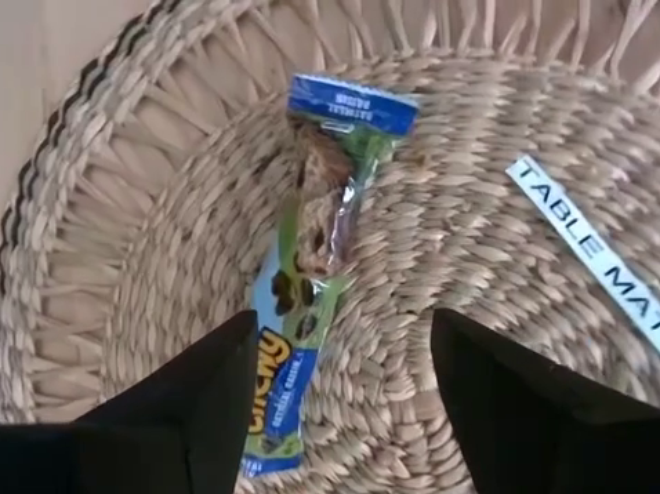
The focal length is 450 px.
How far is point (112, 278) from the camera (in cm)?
18.7
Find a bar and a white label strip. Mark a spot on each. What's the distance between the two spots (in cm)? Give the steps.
Bar: at (316, 262), depth: about 14.3 cm
White label strip: at (594, 255), depth: about 14.5 cm
Offset in the image plane: about 9.0 cm
Depth offset = 14.5 - 14.3 = 0.2 cm
Straight-line distance = sqrt(offset in the image plane^2 + depth offset^2) = sqrt(9.0^2 + 0.2^2) = 9.0 cm
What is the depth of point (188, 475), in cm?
6.0
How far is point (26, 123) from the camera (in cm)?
20.3
